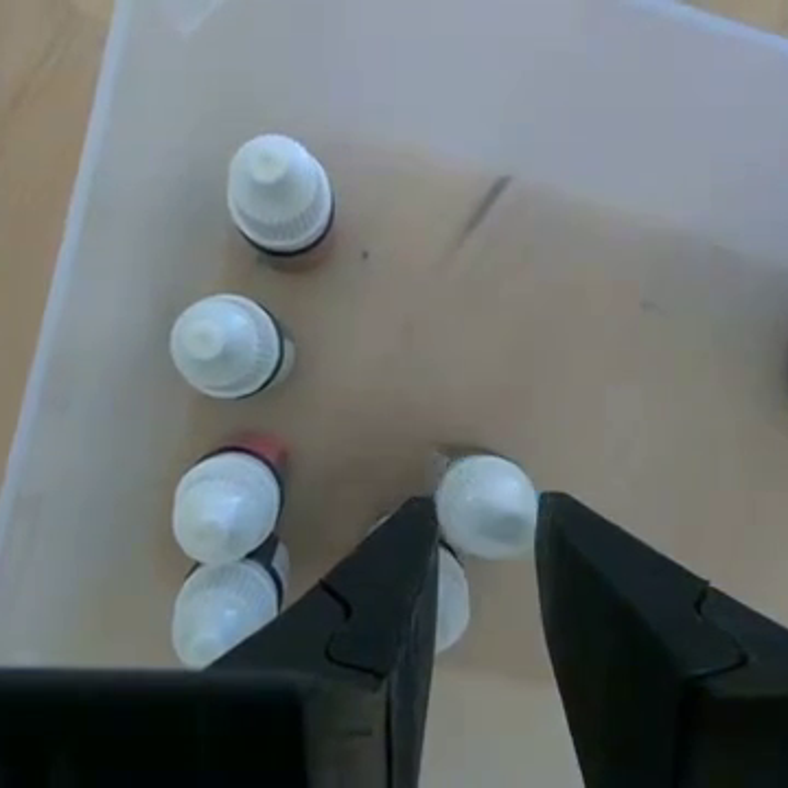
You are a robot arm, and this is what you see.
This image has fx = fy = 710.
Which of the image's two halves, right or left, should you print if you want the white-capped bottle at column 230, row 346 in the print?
left
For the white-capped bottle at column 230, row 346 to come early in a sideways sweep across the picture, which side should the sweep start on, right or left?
left
